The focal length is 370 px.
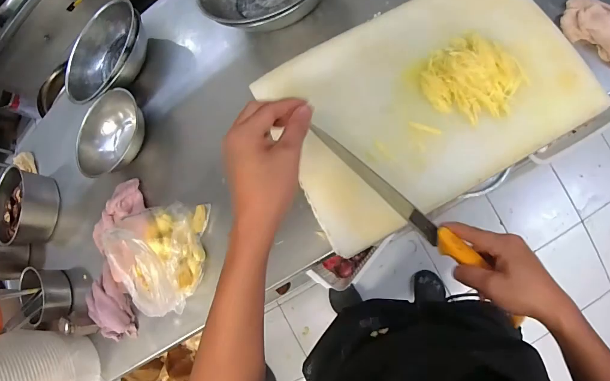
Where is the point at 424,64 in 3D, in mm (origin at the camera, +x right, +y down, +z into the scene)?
(164, -185, 485)

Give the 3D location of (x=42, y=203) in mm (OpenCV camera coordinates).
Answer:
(-599, 1, 684)

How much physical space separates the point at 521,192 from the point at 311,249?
1018 mm

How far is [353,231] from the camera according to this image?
1.517ft

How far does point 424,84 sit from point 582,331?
14.60 inches

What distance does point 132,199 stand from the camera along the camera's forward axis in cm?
60.3

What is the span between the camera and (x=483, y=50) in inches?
17.20

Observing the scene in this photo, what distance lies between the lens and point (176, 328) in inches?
21.89

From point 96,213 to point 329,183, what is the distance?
1.704 feet

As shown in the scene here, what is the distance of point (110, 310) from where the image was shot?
22.53 inches

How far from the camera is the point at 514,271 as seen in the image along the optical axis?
0.306 metres

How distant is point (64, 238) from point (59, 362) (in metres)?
0.287

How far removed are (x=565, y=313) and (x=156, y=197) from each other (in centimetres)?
64.7

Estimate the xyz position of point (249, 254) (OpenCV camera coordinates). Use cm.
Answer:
(-4.9, 5.6, 31.9)

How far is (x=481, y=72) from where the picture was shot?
1.410ft

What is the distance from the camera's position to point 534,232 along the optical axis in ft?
3.807

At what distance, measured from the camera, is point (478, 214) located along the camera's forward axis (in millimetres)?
1236

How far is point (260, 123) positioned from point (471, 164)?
0.278 meters
